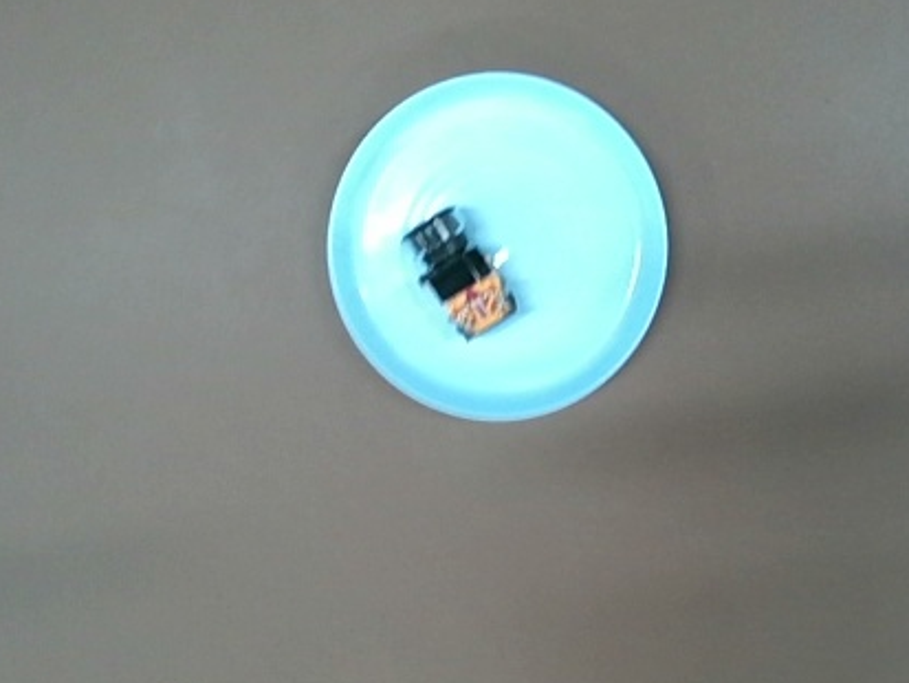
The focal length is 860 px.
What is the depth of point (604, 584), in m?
0.52
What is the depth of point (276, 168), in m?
0.48
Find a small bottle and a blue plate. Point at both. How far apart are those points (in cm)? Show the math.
Small bottle: pixel (461, 278), depth ≈ 45.4 cm
Blue plate: pixel (555, 190), depth ≈ 46.9 cm
Difference across the image ≈ 7.2 cm
Depth difference = 46.9 - 45.4 = 1.5 cm
Total distance = √(difference across the image² + depth difference²) = √(7.2² + 1.5²) = 7.4 cm
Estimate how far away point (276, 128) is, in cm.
47.2
